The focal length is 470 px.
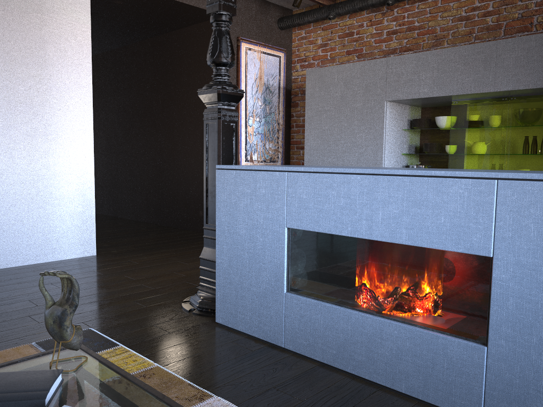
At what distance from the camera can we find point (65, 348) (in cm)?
114

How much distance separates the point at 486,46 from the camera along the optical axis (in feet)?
12.0

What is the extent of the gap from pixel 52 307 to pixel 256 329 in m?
1.35

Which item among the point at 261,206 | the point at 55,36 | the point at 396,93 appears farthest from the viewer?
the point at 396,93

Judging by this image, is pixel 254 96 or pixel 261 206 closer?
pixel 261 206

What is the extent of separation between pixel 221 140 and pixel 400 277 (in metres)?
1.34

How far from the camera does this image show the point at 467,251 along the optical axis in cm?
155

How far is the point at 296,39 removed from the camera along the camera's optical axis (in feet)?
19.2

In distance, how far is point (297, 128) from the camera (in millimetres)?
5922

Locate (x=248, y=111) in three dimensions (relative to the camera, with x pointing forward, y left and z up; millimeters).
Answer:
(5364, 257, 1090)

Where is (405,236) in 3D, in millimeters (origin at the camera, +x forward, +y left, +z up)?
(1699, -486, -107)

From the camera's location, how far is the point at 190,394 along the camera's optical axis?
172 centimetres

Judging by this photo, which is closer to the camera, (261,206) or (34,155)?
(261,206)

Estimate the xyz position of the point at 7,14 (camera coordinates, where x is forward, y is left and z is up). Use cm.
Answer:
(355, 199, 145)

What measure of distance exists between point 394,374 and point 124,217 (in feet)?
18.6

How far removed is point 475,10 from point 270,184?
11.1 feet

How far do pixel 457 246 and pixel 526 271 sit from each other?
0.22 metres

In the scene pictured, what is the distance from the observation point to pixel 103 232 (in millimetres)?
5466

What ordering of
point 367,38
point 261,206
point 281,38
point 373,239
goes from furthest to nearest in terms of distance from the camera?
point 281,38
point 367,38
point 261,206
point 373,239

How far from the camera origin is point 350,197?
6.08ft

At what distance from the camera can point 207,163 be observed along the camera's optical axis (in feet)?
8.97

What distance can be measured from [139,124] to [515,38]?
461 centimetres

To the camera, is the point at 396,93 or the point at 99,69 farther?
the point at 99,69
